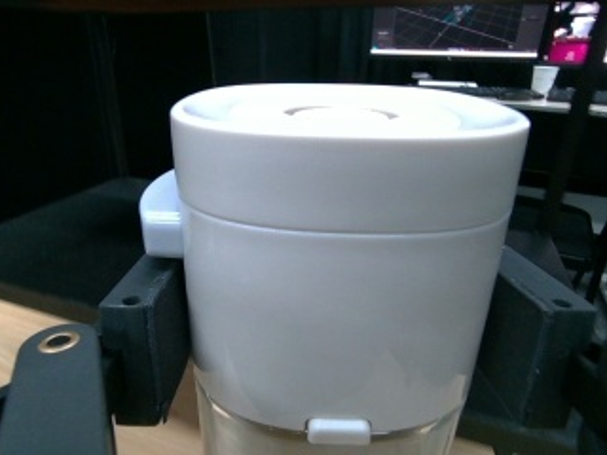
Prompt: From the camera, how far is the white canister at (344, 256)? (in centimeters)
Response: The camera is 6.0 centimeters from the white canister at (344, 256).

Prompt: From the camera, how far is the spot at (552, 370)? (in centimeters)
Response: The camera is 7.1 centimeters from the spot at (552, 370).

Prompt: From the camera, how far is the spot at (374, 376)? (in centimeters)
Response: The camera is 6.8 centimeters from the spot at (374, 376).

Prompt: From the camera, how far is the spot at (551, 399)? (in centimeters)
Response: The camera is 7.3 centimeters from the spot at (551, 399).

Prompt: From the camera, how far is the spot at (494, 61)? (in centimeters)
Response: The camera is 171.9 centimeters from the spot at (494, 61).

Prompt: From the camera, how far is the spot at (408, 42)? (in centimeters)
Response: The camera is 183.9 centimeters from the spot at (408, 42).

